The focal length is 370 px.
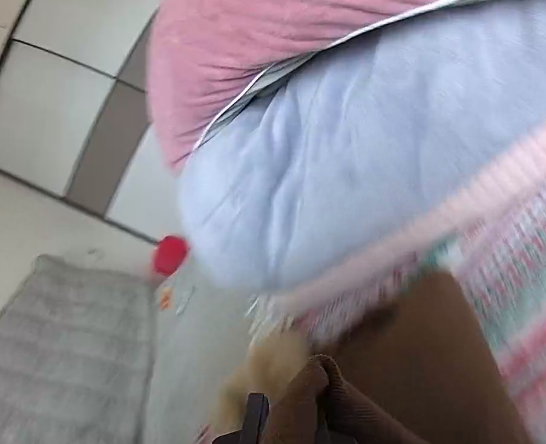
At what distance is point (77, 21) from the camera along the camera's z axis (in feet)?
5.35

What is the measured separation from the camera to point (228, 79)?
0.35 m

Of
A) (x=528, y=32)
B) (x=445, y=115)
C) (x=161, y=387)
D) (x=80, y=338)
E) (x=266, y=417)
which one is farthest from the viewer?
(x=80, y=338)

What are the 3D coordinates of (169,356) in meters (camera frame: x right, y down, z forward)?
(-0.329, 0.411, 1.094)

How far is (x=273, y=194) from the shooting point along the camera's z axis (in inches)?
15.72

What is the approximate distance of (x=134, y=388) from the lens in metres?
1.05

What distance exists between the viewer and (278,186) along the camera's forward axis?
1.306 ft

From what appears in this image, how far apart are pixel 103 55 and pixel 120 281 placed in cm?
122.2

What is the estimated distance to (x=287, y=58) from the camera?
0.34m

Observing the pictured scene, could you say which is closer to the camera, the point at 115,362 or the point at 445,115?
the point at 445,115

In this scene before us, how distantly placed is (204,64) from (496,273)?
1.095 feet

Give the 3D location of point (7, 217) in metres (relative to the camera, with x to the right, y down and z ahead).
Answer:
(-1.403, -0.106, 1.642)

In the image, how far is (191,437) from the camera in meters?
0.69

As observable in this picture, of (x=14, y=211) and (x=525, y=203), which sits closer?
(x=525, y=203)

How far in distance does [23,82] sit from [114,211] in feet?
3.30

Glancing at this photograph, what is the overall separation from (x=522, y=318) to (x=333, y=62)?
0.29m

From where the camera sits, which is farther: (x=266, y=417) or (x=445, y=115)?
(x=445, y=115)

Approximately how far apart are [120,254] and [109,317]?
28.35 inches

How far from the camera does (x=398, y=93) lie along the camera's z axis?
30.0 cm

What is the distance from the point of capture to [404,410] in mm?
258

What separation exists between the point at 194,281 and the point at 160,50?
3.195ft

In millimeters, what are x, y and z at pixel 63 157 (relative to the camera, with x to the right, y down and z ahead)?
(-1218, -436, 1951)

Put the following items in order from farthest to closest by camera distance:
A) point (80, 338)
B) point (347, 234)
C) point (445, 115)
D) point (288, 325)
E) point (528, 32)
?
point (80, 338)
point (288, 325)
point (347, 234)
point (445, 115)
point (528, 32)
